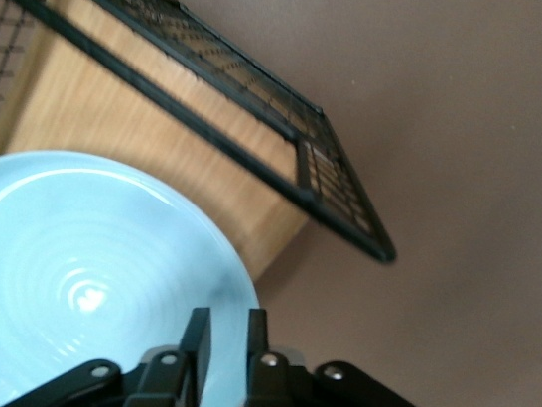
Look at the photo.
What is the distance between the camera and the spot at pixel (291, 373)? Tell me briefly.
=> The spot at pixel (291, 373) sits about 4.6 inches away.
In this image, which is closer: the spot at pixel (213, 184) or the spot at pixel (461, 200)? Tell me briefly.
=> The closer one is the spot at pixel (213, 184).
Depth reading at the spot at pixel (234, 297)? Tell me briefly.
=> Around 7.2 inches.
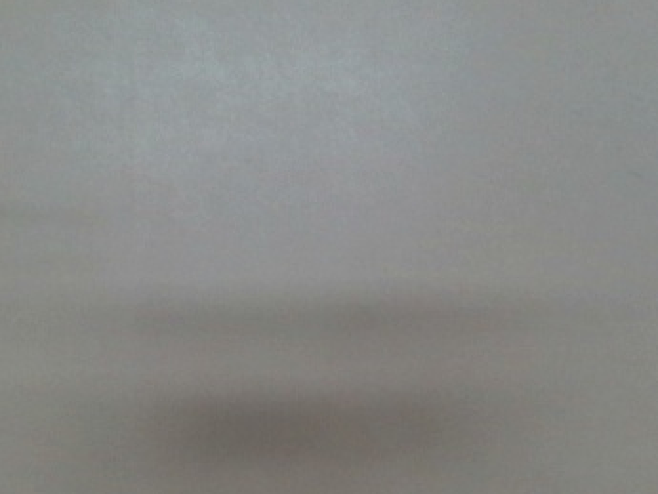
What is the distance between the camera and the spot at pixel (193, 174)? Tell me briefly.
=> The spot at pixel (193, 174) sits about 21.3 inches away.
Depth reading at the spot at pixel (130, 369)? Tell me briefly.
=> Around 21.6 inches.
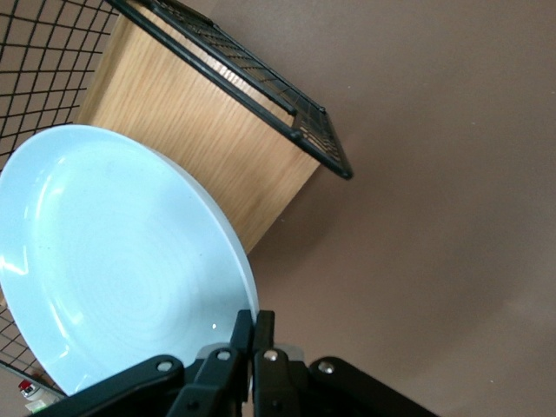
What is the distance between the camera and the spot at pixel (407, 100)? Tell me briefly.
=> The spot at pixel (407, 100) sits about 13.9 inches away.
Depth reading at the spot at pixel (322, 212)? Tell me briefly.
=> Around 16.1 inches.
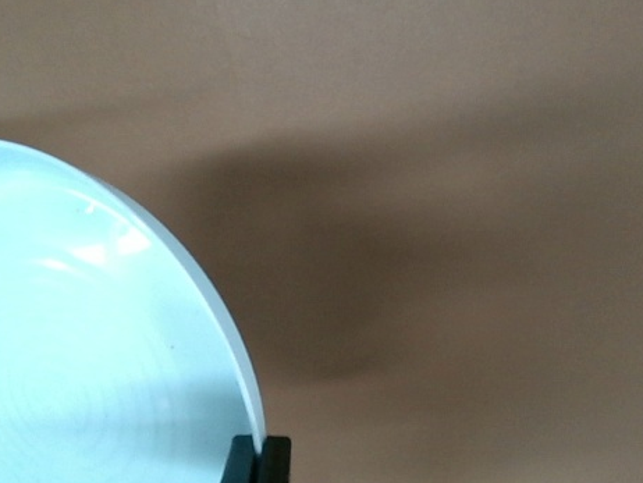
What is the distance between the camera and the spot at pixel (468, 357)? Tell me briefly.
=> The spot at pixel (468, 357) sits about 16.8 inches away.
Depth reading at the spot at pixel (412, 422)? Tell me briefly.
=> Around 17.9 inches.
